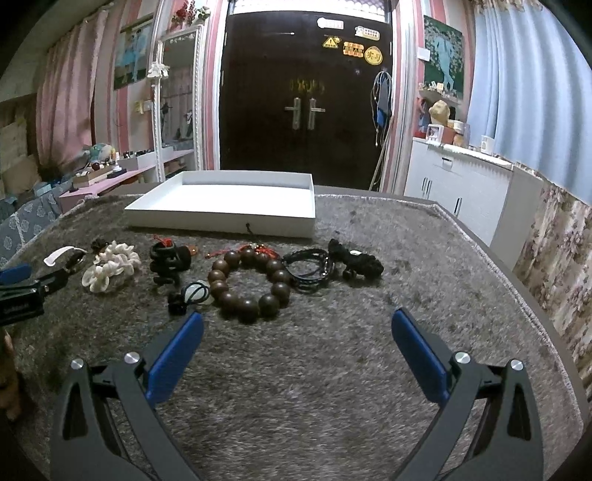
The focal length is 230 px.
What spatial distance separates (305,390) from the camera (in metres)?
0.138

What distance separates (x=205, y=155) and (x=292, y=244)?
5.318 ft

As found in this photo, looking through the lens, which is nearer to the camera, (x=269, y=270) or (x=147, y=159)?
(x=269, y=270)

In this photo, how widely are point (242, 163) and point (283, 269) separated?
185.9 cm

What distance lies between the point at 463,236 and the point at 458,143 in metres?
1.175

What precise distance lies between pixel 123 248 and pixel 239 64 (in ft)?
6.420

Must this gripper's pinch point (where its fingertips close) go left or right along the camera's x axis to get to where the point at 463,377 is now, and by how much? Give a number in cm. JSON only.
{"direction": "right", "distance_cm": 5.5}

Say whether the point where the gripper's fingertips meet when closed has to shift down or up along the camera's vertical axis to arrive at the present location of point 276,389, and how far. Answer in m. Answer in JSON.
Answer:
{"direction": "down", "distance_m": 0.068}

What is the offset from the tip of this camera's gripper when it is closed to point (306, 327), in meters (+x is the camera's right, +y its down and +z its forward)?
(0.008, 0.038, 0.063)

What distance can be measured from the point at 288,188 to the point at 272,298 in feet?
1.168

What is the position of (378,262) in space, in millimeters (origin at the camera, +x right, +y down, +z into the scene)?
(93, 22, 247)

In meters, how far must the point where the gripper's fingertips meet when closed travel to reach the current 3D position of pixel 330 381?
0.072

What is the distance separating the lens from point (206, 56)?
117.8 centimetres

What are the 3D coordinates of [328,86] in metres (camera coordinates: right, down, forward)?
(0.259, -1.283, 1.538)

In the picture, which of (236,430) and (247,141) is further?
(247,141)

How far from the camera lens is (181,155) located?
2.079m

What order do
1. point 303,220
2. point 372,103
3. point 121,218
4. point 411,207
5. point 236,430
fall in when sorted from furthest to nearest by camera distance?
point 372,103 > point 411,207 > point 121,218 > point 303,220 > point 236,430

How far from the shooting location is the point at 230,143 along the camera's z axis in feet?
5.908

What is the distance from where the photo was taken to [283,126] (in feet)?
5.656

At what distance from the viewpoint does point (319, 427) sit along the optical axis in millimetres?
113

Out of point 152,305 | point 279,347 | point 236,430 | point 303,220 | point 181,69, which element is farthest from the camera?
point 181,69

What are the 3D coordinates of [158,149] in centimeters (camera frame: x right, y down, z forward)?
(-111.4, -75.0, 147.1)

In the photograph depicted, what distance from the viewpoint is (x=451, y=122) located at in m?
1.154

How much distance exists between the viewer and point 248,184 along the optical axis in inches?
20.75

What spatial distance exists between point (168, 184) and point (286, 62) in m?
1.687

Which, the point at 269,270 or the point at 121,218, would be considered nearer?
the point at 269,270

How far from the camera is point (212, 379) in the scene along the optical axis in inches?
5.45
